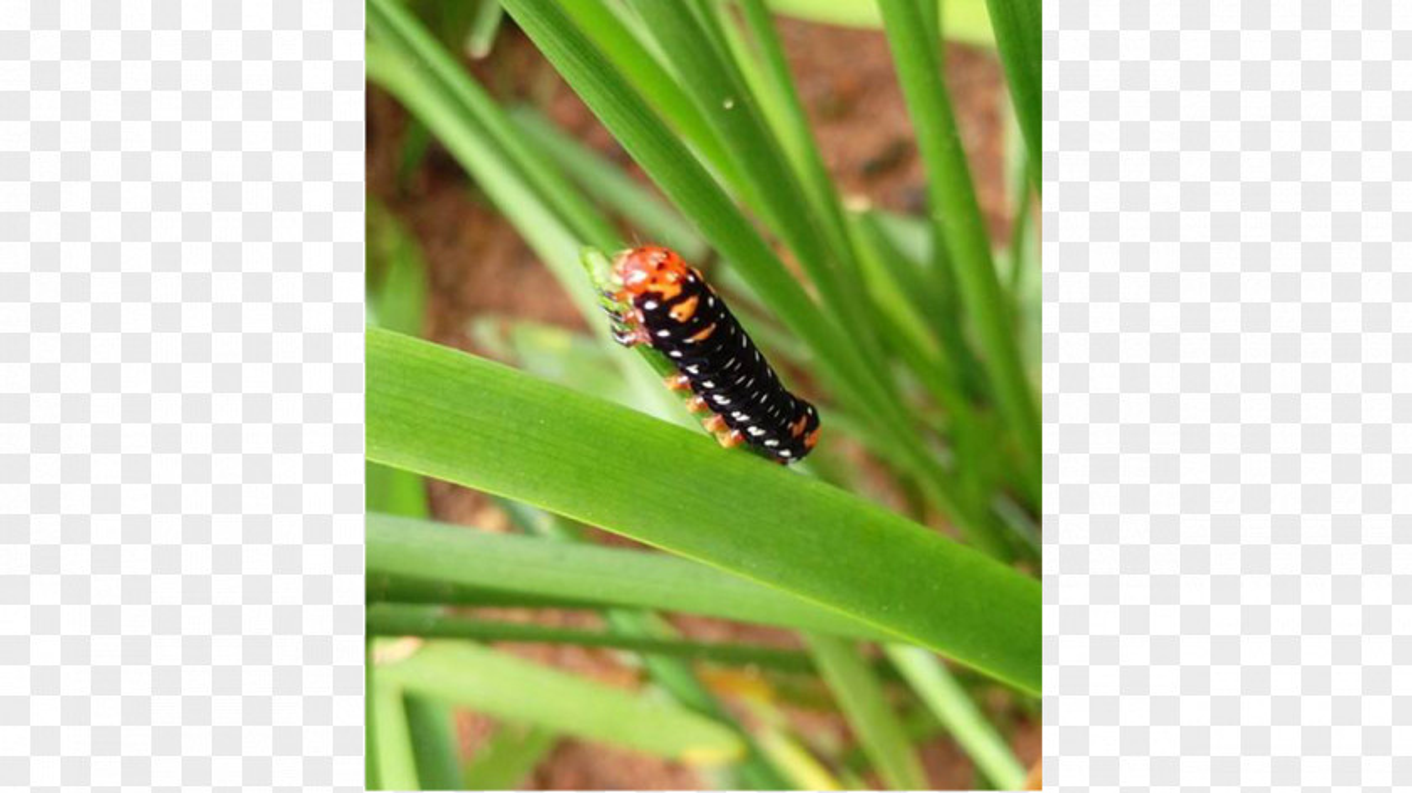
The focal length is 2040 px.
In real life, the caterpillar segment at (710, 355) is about three centimetres long.
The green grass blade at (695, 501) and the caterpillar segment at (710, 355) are two centimetres apart.
